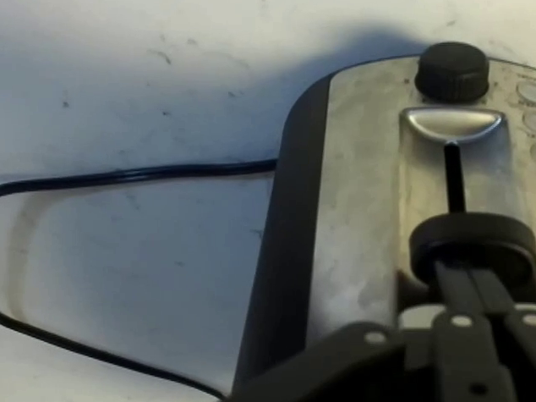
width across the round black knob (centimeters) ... 2.7
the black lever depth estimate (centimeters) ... 17.2
